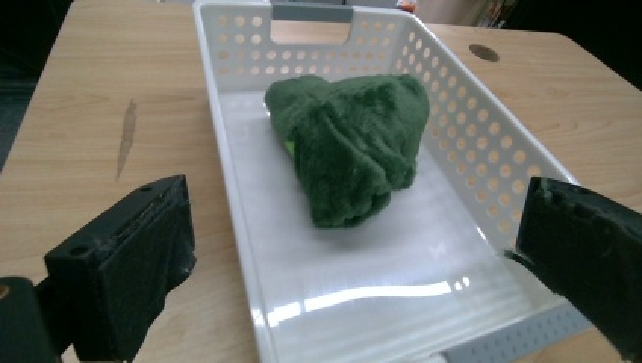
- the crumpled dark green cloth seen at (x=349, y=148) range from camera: 20 cm.
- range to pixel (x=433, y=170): 31 cm.
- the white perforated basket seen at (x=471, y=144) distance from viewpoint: 27 cm.
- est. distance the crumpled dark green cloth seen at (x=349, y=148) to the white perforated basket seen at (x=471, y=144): 13 cm.
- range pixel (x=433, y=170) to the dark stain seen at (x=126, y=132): 27 cm.
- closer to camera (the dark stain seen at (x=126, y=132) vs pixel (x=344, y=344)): Pixel (x=344, y=344).
